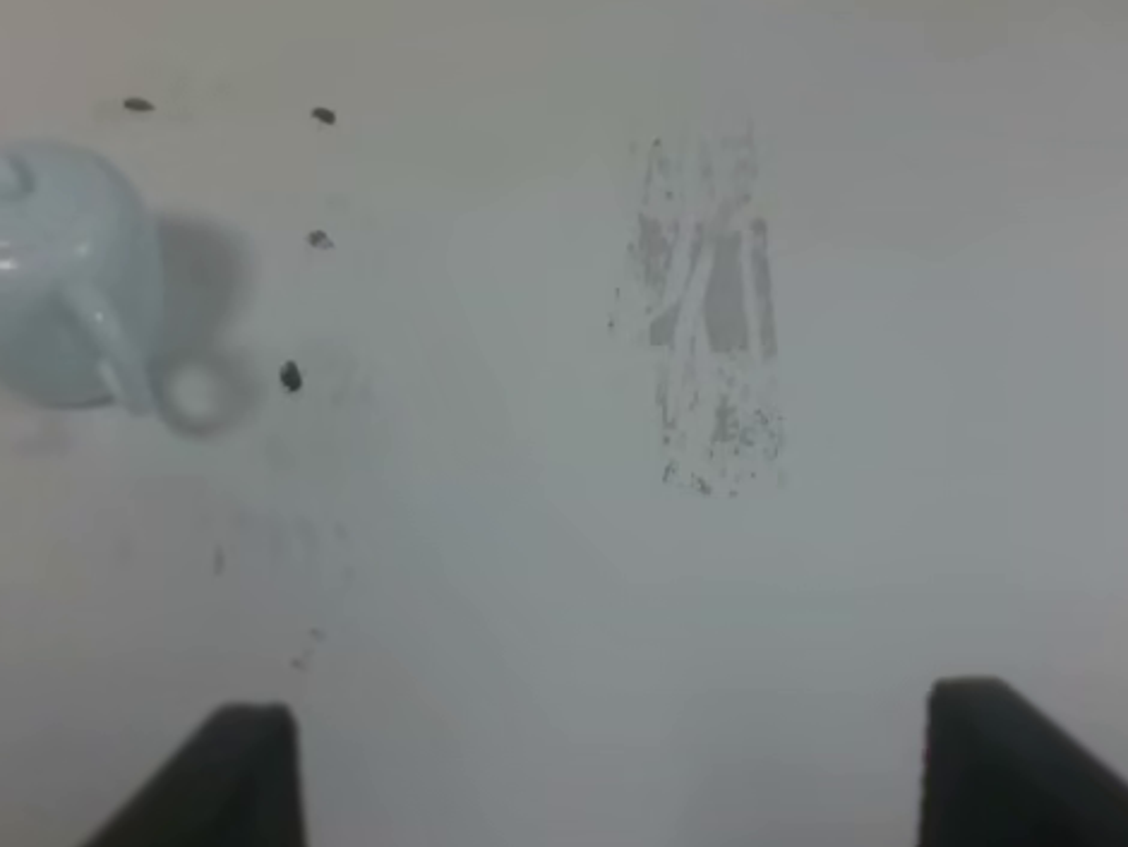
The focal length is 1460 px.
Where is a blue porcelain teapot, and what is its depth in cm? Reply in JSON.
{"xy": [39, 279], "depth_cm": 42.4}
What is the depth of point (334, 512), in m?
0.447
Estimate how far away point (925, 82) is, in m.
0.571
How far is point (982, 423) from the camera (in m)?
0.465
